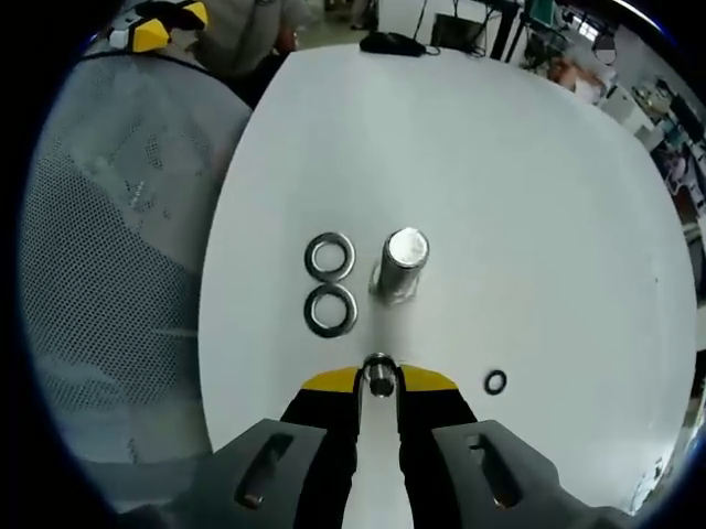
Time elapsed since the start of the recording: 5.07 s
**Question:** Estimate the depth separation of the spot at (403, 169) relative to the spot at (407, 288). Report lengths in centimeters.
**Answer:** I'd say 5.8 centimeters.

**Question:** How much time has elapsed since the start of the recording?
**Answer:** The elapsed time is 5.07 s.

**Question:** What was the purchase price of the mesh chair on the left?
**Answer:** The price of the chair cannot be determined from the photo.

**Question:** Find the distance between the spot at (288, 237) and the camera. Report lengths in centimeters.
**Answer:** 17.0 centimeters from the camera.

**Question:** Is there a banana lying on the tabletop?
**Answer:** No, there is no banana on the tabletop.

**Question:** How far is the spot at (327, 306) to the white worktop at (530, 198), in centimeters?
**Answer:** It comes to 20.8 centimeters.

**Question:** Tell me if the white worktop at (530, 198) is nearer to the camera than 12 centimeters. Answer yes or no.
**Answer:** No.

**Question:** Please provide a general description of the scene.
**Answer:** A gripper with black and yellow fingertips holds a small metallic part above a white table. On the table are two metallic rings, an upright metal cylinder and a small dark ring. A mesh-backed chair stands to the left, and a cluttered room is visible in the background.

